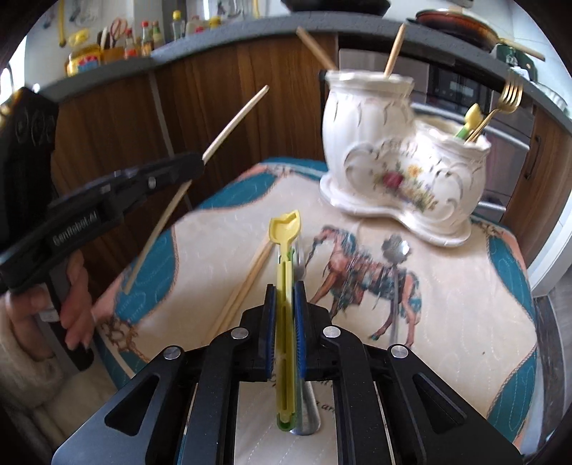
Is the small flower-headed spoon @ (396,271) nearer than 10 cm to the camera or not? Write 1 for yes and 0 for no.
0

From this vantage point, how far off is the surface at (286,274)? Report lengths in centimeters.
12.8 cm

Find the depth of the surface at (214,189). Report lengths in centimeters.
63.2 cm

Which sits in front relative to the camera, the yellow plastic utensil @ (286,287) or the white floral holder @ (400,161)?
the yellow plastic utensil

